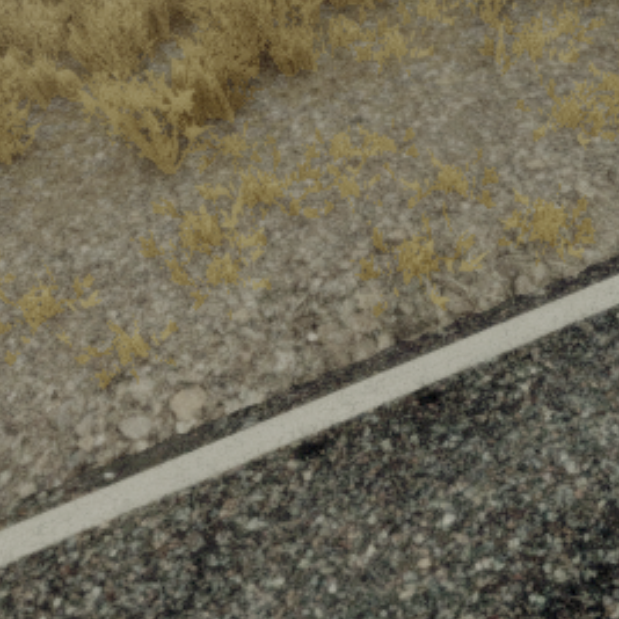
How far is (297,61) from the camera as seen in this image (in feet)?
17.1

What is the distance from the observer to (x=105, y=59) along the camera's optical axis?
5.35 m

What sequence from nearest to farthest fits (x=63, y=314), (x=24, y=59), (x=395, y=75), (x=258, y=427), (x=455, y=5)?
(x=258, y=427)
(x=63, y=314)
(x=395, y=75)
(x=455, y=5)
(x=24, y=59)

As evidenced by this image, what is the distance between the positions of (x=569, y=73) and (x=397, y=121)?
1.24 m

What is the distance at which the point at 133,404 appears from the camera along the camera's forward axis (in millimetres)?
3775

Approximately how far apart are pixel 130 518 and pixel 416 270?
183 centimetres

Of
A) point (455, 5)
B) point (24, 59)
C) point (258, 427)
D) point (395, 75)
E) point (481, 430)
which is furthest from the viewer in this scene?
point (24, 59)

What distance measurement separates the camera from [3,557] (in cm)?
328

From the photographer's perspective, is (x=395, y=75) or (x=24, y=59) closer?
(x=395, y=75)

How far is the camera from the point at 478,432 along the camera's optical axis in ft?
10.6

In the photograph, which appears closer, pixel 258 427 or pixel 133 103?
pixel 258 427

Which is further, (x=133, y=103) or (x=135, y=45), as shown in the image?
(x=135, y=45)

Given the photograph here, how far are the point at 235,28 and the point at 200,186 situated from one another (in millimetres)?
1318

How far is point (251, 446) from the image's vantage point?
3.39 m

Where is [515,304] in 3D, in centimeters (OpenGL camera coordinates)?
(107, 2, -370)

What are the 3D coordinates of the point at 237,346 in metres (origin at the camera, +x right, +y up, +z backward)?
(-0.35, -0.19, -3.91)

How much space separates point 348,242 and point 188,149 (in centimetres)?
116

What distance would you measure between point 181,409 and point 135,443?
26 centimetres

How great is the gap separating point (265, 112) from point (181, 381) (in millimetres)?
2084

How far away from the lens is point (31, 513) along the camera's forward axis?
11.2 feet

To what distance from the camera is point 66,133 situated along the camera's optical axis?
517 cm

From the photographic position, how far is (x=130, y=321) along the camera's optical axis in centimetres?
413

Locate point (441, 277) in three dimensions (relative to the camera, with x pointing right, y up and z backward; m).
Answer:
(0.73, 0.18, -3.97)
